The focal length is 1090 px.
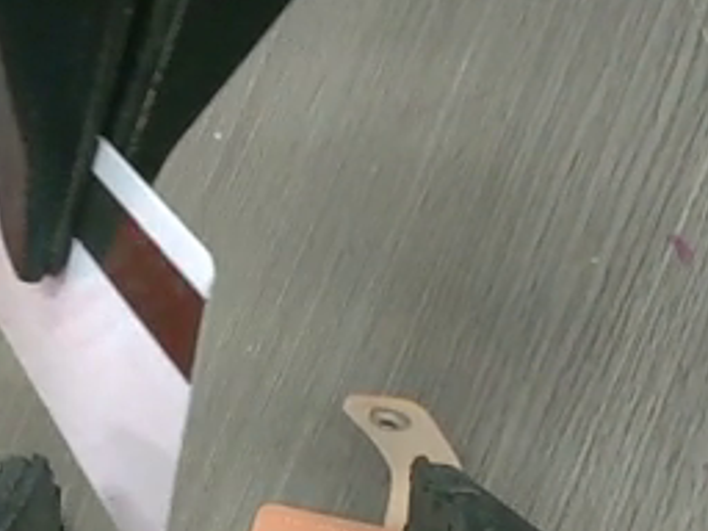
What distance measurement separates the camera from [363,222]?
347 mm

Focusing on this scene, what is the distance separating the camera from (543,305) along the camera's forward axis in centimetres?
30.4

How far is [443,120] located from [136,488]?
0.221m

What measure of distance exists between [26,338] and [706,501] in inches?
6.51

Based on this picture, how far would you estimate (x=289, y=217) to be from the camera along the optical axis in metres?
0.364

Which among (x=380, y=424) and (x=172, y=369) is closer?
(x=172, y=369)

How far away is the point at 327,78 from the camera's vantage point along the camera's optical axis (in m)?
0.384

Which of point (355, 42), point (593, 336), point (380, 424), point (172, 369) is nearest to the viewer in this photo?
point (172, 369)

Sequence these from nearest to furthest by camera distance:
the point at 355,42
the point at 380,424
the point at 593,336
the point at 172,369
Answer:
the point at 172,369 < the point at 380,424 < the point at 593,336 < the point at 355,42

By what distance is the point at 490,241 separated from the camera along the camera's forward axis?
321 millimetres

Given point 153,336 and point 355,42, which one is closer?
point 153,336

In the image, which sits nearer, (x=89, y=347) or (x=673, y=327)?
(x=89, y=347)

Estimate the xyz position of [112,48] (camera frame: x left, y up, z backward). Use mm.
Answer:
(31, 27, -139)

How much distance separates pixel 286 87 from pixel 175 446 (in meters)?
0.266

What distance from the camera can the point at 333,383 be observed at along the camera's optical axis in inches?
12.79

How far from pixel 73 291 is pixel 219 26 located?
0.046 metres

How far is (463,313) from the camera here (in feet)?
1.033

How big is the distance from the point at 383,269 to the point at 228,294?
2.27 inches

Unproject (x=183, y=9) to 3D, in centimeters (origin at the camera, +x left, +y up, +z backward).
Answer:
(2.2, 3.3, -14.1)

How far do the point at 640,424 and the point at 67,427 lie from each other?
0.519ft

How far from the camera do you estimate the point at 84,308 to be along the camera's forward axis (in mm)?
160

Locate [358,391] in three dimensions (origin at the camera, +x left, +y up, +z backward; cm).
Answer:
(-0.1, -3.7, -31.9)

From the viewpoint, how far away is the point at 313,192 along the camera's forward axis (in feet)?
1.192
